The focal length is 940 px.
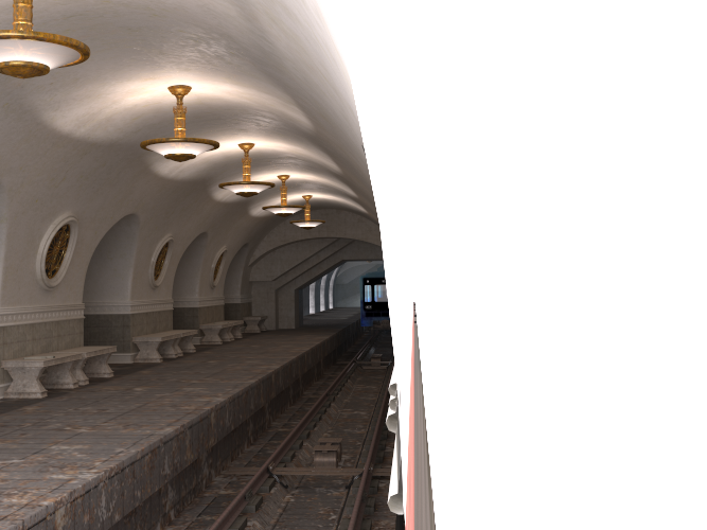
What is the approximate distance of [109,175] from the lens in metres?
14.6

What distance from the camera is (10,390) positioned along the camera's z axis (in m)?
12.6

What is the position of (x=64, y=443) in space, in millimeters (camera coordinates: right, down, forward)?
(-2735, 1690, 8806)

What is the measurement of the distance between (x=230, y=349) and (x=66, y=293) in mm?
7755

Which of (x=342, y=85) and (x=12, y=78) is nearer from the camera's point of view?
(x=342, y=85)

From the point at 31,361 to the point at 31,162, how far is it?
2.74 meters

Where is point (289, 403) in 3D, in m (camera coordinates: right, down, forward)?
(-1.34, 2.88, 19.72)

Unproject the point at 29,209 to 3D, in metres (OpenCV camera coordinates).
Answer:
(-4.48, -0.76, 12.71)

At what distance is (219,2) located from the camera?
7.09 m

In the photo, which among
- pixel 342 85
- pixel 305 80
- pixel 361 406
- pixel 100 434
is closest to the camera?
pixel 342 85

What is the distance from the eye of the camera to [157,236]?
1936 cm

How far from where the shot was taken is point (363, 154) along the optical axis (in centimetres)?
853

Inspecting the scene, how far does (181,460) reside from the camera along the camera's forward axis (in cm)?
993

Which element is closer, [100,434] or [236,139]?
[100,434]

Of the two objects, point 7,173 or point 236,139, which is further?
point 236,139

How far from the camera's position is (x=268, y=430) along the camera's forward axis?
53.6 ft

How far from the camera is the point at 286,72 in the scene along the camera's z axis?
862 cm

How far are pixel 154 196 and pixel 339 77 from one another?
1325 cm

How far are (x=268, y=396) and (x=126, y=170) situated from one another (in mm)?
4475

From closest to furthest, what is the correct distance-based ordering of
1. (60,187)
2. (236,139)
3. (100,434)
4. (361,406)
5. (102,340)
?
(100,434) < (60,187) < (236,139) < (102,340) < (361,406)

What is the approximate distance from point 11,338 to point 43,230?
168 centimetres

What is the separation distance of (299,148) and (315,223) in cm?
960

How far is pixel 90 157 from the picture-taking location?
13349 mm
